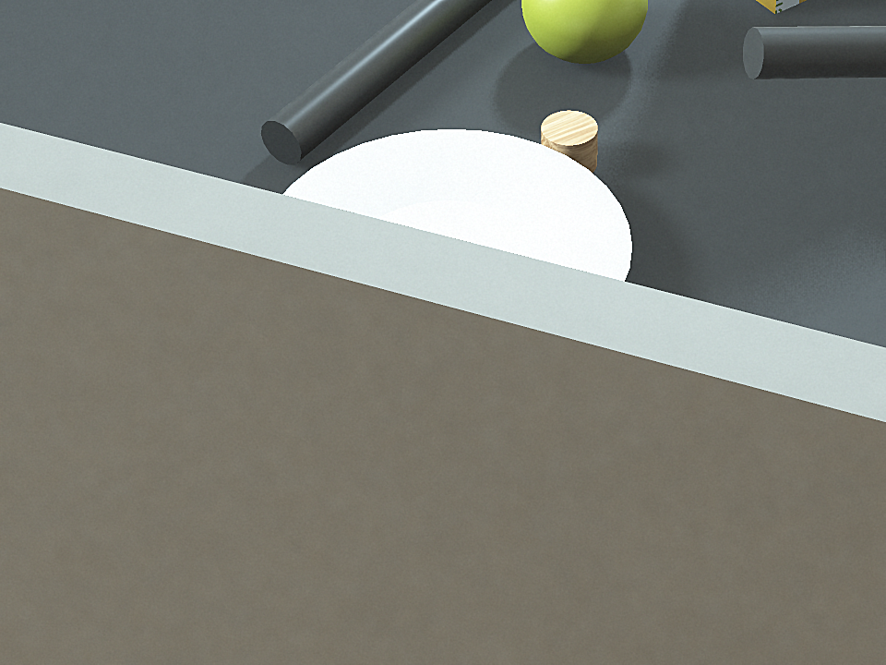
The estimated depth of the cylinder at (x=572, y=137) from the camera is 1.066 metres.
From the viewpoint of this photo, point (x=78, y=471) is 0.549 metres away.
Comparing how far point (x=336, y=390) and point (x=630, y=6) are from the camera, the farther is point (x=630, y=6).
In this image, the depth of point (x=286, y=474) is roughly 0.516 metres.
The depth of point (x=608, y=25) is 1.108 metres.
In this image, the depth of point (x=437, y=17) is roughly 1.141 metres.
